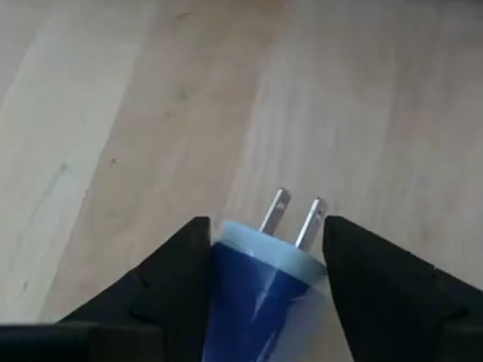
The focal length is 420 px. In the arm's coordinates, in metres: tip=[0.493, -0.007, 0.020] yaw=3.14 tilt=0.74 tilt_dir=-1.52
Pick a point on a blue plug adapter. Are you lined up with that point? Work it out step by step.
Blue plug adapter: at (255, 289)
Spot straight below the gripper: (265, 231)
Error right in the image ≈ -0.004 m
Error up in the image ≈ -0.015 m
Image right, in the arm's axes = (cos(yaw), sin(yaw)) = (cos(3.14), sin(3.14)) = (-1.000, 0.002)
Image up, in the arm's axes = (-sin(yaw), cos(yaw)) = (-0.002, -1.000)
Move = error right · image right + error up · image up = -0.004 · (-1.000, 0.002) + (-0.015) · (-0.002, -1.000) = (0.004, 0.015) m
New position = tip + move = (0.493, -0.007) + (0.004, 0.015) = (0.497, 0.008) m
Distance to move = √(0.004² + 0.015²) = 0.016 m
Lined up (within 0.02 m)? 0.016 < 0.02, so yes
